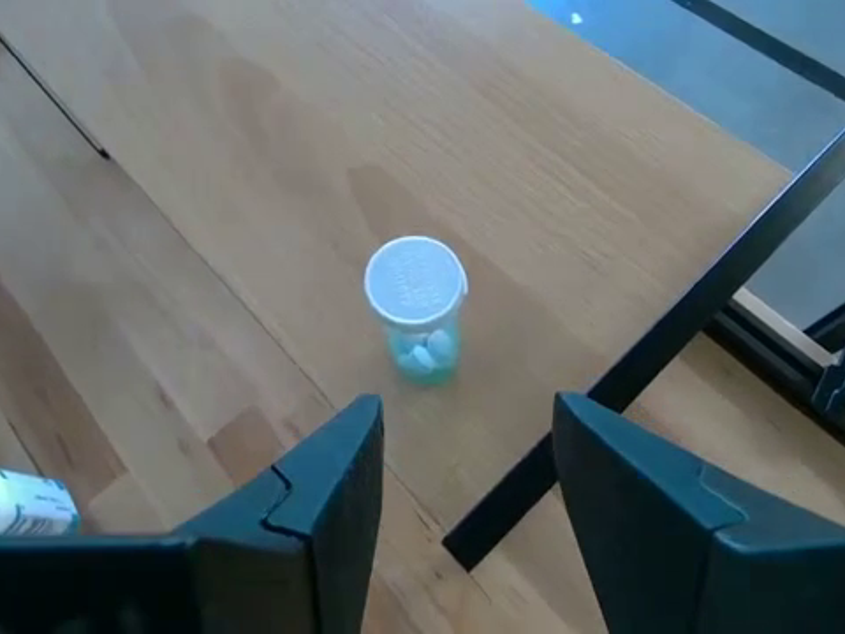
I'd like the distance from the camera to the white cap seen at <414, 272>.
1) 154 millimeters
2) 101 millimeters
1
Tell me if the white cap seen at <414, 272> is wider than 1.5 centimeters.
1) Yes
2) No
1
